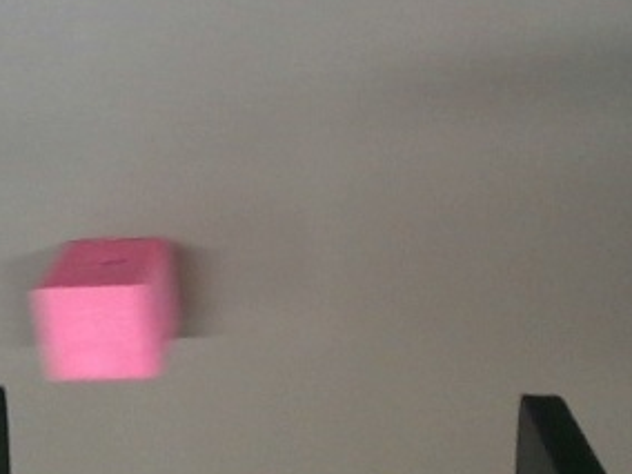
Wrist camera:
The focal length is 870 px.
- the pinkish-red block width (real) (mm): 83
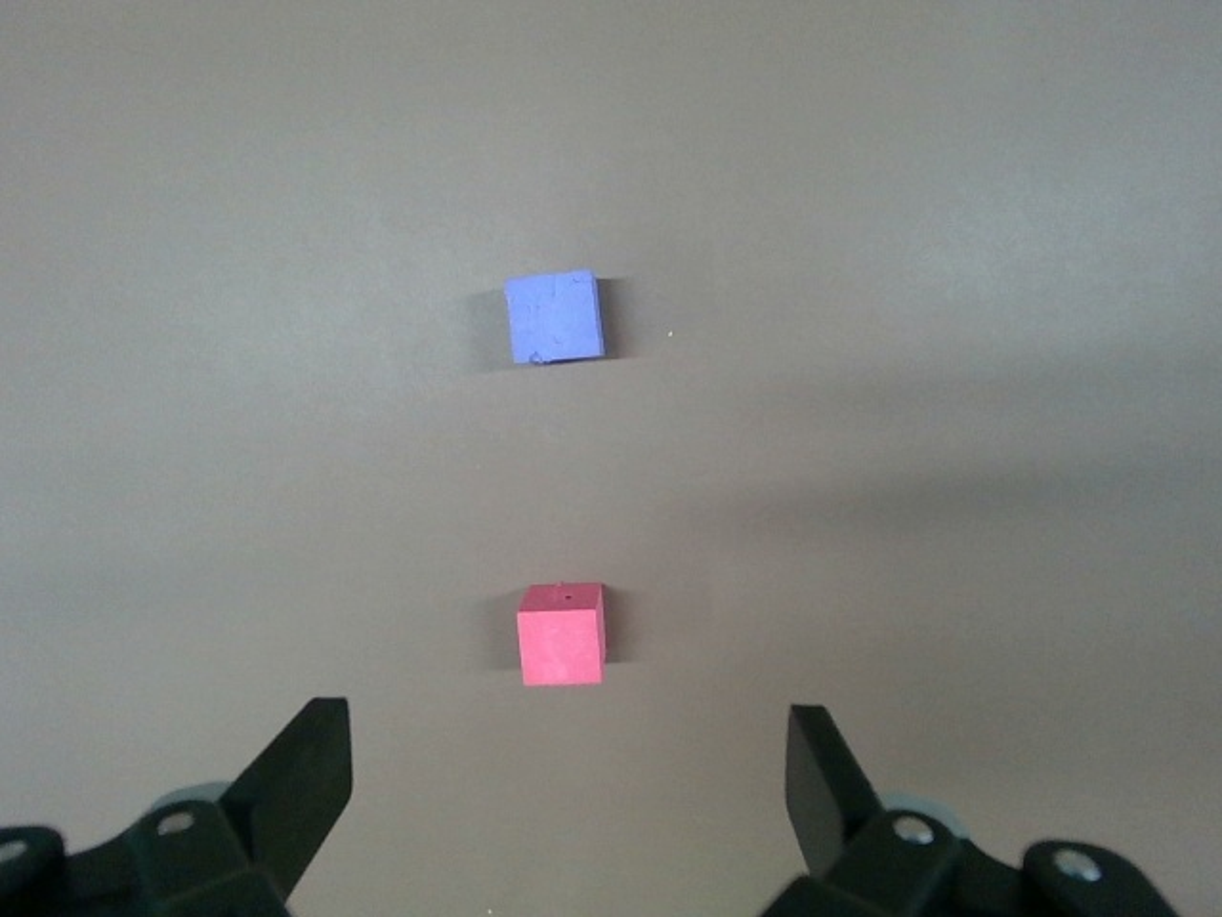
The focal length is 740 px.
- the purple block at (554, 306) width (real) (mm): 61
